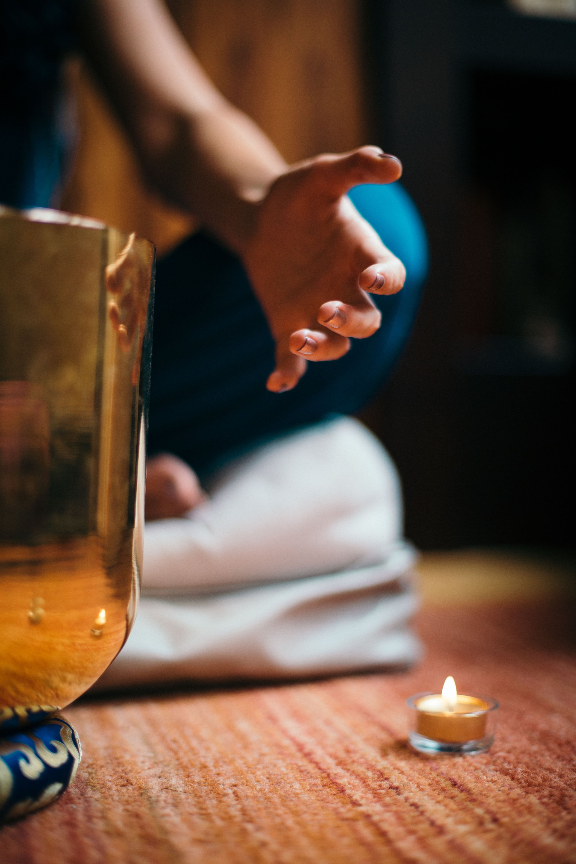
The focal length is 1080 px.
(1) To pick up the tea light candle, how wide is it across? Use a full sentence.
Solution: In reality, the tea light candle is 3.8 cm wide.
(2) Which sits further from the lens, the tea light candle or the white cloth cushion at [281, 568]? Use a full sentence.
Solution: Depth comparison of the white cloth cushion at [281, 568] and the tea light candle: the farther is the white cloth cushion.
